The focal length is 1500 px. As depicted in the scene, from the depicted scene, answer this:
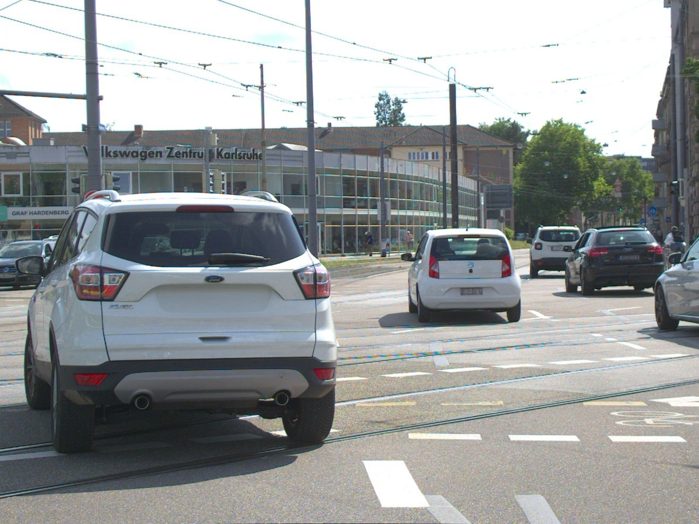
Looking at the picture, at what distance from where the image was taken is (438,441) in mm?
10241

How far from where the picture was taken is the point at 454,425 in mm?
10942

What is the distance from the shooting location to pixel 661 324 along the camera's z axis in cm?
2212

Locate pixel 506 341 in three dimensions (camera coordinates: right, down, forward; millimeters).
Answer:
(2002, 1009, 19111)

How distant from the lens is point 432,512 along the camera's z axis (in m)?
7.85

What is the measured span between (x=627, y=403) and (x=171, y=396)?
499 centimetres

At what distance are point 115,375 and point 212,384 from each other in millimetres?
568

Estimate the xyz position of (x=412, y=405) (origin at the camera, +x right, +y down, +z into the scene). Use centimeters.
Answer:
(52, 116, 1226)

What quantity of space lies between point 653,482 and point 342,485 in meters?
1.81

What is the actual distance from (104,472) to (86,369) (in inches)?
26.4

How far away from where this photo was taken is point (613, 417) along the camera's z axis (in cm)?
1140

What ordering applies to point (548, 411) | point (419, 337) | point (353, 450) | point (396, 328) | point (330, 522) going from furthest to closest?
point (396, 328) → point (419, 337) → point (548, 411) → point (353, 450) → point (330, 522)

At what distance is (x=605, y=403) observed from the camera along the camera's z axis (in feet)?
40.4

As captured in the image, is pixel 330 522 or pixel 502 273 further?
pixel 502 273

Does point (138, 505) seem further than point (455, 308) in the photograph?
No

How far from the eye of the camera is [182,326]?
8674mm

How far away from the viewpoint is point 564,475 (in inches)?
353

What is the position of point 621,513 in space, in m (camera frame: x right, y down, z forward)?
(1.43, 1.31, 7.90)

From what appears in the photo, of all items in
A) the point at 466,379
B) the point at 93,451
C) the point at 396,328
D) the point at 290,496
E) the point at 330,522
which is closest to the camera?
the point at 330,522

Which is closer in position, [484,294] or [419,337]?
[419,337]

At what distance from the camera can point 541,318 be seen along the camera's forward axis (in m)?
24.3

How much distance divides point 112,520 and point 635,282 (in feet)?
77.9

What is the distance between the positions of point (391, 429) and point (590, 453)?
5.42ft
